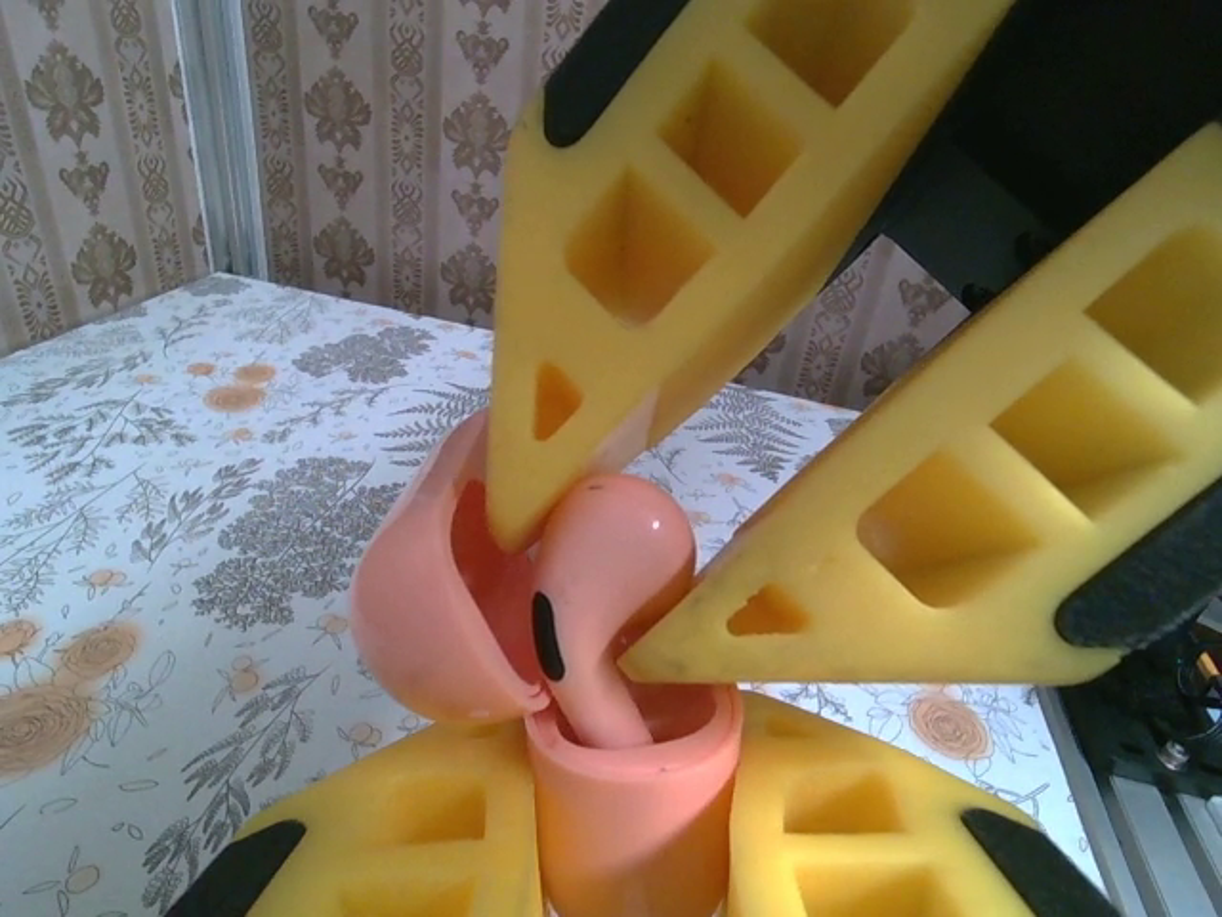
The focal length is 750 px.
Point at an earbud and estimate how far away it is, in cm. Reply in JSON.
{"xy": [617, 545], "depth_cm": 6.3}
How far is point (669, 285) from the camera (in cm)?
6.8
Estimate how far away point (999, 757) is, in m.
0.347
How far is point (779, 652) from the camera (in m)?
0.060
